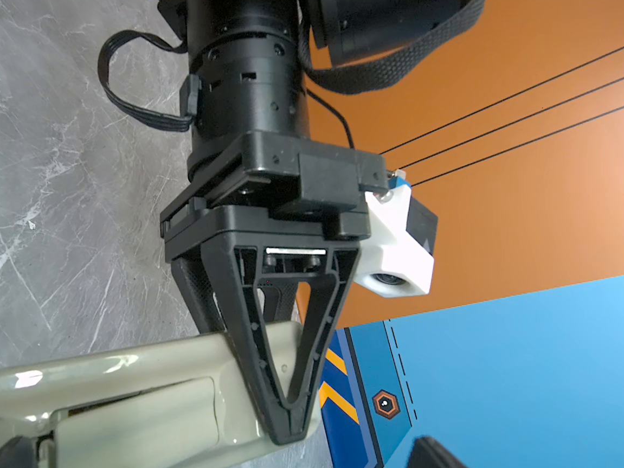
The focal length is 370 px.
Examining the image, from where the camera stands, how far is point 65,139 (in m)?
0.342

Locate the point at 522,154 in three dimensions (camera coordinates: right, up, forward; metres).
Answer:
(0.308, 0.111, 0.650)

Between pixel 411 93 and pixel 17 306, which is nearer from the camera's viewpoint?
pixel 17 306

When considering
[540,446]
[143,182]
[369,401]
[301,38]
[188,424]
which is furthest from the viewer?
[369,401]

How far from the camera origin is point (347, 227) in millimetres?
151

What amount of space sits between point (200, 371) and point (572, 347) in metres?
0.633

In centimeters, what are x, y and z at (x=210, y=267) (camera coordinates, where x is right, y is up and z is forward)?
(-3.8, -1.2, 13.2)

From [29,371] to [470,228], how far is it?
66.2 cm

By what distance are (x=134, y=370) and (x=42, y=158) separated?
1.000ft

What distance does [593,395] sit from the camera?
0.599m

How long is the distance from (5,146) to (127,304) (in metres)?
0.184

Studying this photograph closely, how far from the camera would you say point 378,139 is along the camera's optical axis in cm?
73.4

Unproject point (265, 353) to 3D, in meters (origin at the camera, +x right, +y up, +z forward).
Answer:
(-0.018, -0.043, 0.138)

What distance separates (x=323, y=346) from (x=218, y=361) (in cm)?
4.5

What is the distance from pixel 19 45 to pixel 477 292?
700 mm

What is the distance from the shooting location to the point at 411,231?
213mm

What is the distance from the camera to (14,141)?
29.2cm

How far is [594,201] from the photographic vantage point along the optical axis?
0.616 meters

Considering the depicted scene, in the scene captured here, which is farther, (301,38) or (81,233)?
(81,233)

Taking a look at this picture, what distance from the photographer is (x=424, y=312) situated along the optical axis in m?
0.683

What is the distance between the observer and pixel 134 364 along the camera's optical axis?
116 mm

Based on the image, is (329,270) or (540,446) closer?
(329,270)

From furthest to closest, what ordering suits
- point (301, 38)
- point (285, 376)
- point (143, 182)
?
point (143, 182)
point (301, 38)
point (285, 376)
